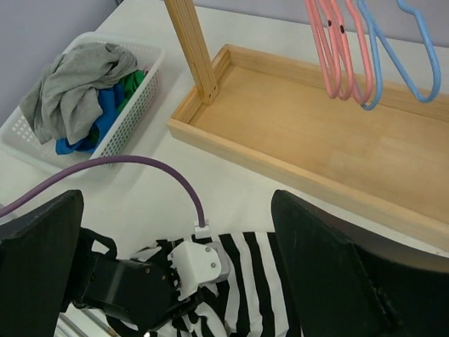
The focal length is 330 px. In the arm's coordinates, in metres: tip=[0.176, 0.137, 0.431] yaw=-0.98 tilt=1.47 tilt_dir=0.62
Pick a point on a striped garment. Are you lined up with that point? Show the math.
Striped garment: pixel (247, 314)
Where the gripper would land, going straight down: (254, 317)
Gap right in the picture ≈ -0.009 m
Gap up in the picture ≈ 0.005 m
Picture right, in the arm's axes = (cos(yaw), sin(yaw)) = (cos(-0.98), sin(-0.98)) = (0.557, -0.830)
Picture up, in the arm's axes = (-sin(yaw), cos(yaw)) = (0.830, 0.557)
Move = gap right * picture right + gap up * picture up = -0.009 * (0.557, -0.830) + 0.005 * (0.830, 0.557) = (-0.001, 0.010) m
Target = tip + move = (0.176, 0.137) + (-0.001, 0.010) = (0.175, 0.147) m
Length of the move = sqrt((-0.001)^2 + 0.010^2) = 0.010 m
Lined up (within 0.02 m)? 0.010 < 0.02, so yes
